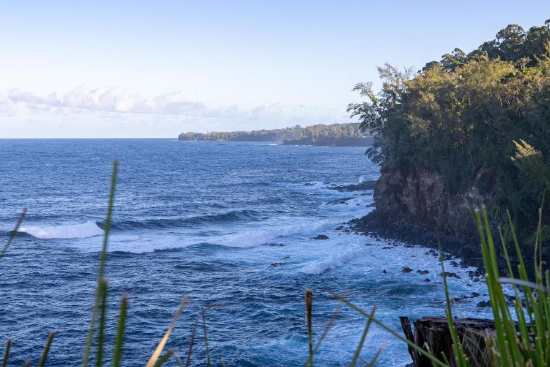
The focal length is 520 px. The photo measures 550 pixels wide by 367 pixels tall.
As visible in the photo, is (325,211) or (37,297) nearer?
(37,297)

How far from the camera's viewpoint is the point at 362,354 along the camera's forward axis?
847 inches

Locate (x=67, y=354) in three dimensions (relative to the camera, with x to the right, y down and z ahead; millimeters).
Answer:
(-8648, 7118, 21641)

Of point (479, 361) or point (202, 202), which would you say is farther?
point (202, 202)

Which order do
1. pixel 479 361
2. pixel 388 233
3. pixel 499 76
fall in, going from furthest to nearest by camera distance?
pixel 388 233 > pixel 499 76 > pixel 479 361

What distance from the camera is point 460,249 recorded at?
3576 cm

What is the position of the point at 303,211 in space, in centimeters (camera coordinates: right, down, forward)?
(311, 311, 5751)

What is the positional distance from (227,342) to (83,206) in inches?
1691

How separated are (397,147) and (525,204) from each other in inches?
712

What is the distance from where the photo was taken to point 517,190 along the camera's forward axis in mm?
30588

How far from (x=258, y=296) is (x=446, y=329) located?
26.8 m

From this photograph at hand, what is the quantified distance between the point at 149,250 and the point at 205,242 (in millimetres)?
4632

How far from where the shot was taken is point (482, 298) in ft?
87.1

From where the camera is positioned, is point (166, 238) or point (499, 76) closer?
point (499, 76)

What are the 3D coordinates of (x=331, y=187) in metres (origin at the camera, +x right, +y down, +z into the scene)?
(8.46, 0.55, 78.37)

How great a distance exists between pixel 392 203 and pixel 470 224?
33.5 ft

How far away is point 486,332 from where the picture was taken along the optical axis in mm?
1723

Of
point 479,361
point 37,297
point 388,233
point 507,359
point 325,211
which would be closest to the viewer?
point 507,359

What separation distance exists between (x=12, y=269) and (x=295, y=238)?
21713mm

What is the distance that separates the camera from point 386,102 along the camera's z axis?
169ft

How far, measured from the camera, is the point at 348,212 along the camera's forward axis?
55.8 meters

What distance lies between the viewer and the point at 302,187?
3125 inches

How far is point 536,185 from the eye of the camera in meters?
27.5
